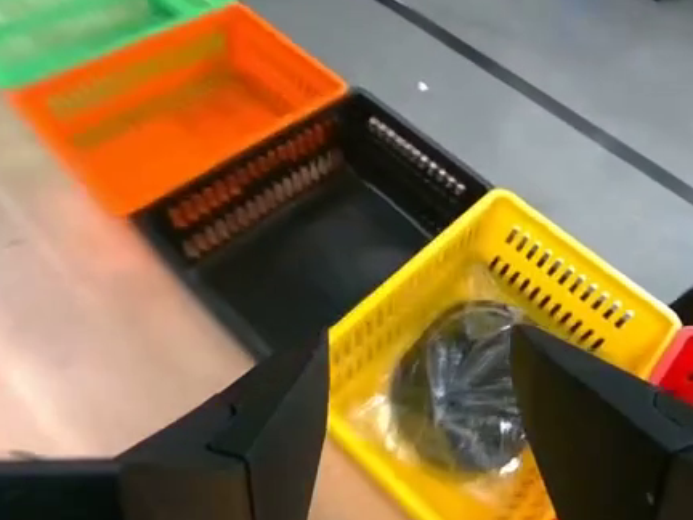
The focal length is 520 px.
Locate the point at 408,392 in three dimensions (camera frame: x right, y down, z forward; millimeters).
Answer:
(31, 65, 254)

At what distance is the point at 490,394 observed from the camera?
0.804ft

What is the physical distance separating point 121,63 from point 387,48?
169.5 cm

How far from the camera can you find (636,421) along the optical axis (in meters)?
0.063

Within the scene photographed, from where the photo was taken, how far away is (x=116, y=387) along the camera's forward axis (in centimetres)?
26.2

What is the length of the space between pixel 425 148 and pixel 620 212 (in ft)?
4.727

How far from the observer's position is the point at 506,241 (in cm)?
28.1

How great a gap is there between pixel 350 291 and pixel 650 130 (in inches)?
72.41

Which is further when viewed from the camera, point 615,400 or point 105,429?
point 105,429

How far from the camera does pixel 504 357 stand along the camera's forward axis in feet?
0.833

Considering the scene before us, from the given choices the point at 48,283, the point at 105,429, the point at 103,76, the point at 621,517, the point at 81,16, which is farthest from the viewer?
the point at 81,16

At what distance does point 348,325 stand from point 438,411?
62 millimetres

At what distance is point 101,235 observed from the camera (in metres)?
0.310

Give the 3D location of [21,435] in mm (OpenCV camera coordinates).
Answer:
(-149, 81, 247)

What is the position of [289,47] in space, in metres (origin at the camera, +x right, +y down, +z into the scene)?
(-0.035, -0.134, 0.328)

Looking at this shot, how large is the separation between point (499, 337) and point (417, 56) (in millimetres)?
1777

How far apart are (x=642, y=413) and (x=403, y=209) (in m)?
0.269

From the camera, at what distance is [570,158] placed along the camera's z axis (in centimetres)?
162.4

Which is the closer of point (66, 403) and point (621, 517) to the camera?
point (621, 517)

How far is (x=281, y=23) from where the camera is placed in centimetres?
189.8

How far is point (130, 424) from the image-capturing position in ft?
0.829

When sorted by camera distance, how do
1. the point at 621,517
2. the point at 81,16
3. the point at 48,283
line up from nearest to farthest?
the point at 621,517, the point at 48,283, the point at 81,16

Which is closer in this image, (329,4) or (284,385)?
(284,385)
